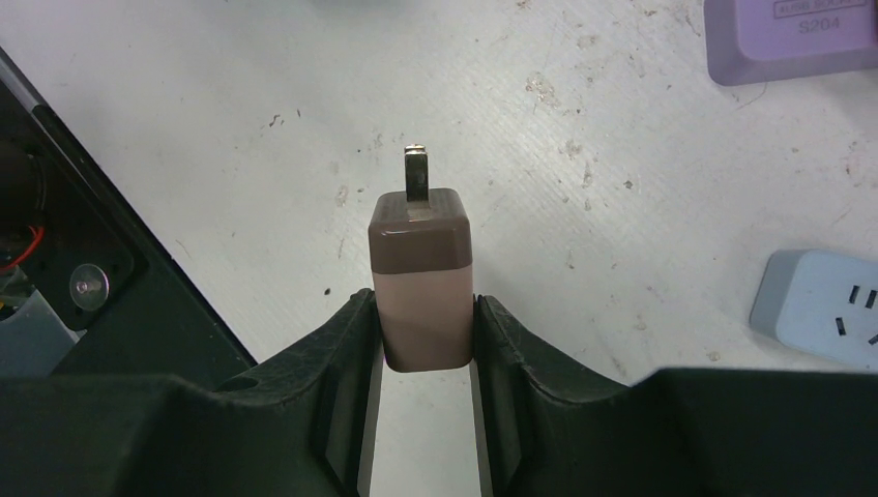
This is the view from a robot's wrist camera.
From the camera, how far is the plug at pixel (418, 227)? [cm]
11.3 cm
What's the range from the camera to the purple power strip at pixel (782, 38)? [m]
0.184 m
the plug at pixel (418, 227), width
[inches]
1.0 in
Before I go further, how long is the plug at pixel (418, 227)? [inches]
2.5 in
